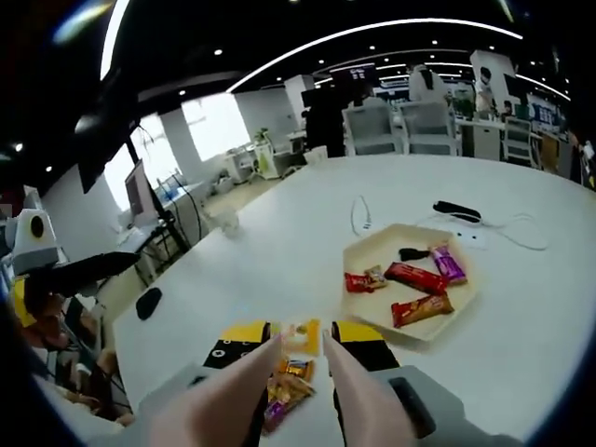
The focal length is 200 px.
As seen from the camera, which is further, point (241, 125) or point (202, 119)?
point (241, 125)

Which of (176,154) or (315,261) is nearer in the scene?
(315,261)

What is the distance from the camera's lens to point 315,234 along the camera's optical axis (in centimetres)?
43.2

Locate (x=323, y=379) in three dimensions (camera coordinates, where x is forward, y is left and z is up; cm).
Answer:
(17.6, -2.6, -16.8)

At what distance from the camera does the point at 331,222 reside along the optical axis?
1.486ft

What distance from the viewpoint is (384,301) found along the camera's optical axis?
0.774 feet

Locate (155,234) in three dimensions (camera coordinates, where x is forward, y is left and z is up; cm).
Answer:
(54.0, 49.4, -1.1)

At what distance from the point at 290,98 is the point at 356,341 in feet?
21.199

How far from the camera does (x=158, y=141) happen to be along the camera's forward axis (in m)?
3.203

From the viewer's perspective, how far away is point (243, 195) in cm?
358.8

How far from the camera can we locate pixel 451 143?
1.105 m

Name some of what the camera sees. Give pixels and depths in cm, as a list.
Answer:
- yellow snack [300,335]: 22.0 cm
- tabletop [279,261]: 38.7 cm
- tray [372,306]: 23.5 cm

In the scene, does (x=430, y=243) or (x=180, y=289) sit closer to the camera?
(x=430, y=243)

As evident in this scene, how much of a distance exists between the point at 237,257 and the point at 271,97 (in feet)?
20.747

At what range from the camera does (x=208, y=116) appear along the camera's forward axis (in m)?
3.976

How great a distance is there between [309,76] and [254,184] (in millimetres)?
4054

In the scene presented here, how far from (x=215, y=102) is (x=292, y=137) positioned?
2.781 meters

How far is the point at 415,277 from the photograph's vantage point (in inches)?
9.10
